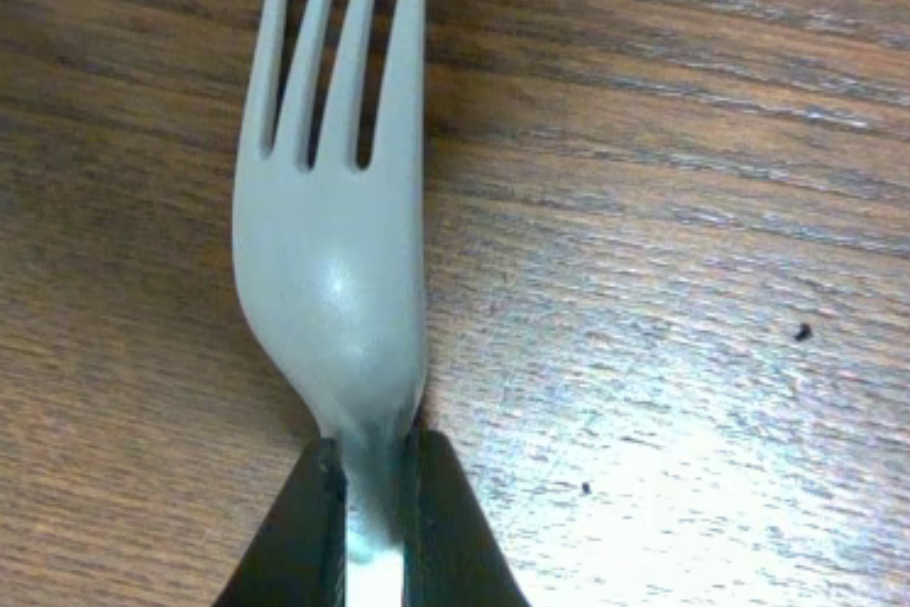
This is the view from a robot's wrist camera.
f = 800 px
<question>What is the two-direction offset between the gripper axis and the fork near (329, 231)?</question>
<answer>It's 0.003 m left and 0.029 m up in the gripper's frame.</answer>
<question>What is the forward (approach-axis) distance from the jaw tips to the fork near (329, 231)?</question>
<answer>Looks like 0.008 m.</answer>
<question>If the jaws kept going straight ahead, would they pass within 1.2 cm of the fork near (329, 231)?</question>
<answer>No</answer>
